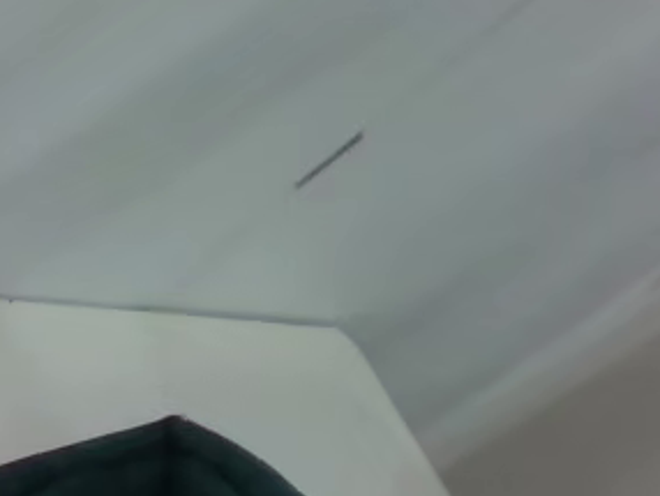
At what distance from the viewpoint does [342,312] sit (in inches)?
34.79

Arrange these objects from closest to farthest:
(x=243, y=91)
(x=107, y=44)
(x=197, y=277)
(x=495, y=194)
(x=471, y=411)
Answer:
(x=107, y=44) → (x=243, y=91) → (x=197, y=277) → (x=495, y=194) → (x=471, y=411)

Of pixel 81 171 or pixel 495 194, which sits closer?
pixel 81 171

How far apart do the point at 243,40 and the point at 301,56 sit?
42 mm

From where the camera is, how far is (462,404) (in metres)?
1.294

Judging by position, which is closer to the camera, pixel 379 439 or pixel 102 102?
pixel 102 102

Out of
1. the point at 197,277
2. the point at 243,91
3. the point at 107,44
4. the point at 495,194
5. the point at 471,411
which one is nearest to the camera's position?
the point at 107,44

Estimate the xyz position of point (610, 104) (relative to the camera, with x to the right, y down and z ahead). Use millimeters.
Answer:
(149, -77, 780)

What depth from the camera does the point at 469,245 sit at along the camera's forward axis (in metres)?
0.888

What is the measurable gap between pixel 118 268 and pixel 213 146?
0.101 m

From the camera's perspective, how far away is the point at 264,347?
806 millimetres

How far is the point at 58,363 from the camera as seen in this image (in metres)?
0.620

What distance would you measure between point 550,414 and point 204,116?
98.3 centimetres

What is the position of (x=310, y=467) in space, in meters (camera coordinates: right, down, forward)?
(-0.011, 0.120, 0.774)

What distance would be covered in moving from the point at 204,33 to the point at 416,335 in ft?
1.824

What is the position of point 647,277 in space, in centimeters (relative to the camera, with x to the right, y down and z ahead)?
(26.0, 2.5, 120.9)

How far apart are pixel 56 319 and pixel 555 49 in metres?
0.262

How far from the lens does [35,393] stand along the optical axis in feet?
1.936

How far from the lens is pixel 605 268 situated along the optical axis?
111.5cm

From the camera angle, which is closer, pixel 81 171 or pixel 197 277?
pixel 81 171

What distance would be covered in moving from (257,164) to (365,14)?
0.336ft

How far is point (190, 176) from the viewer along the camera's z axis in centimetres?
59.0

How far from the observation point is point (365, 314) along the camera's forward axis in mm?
911
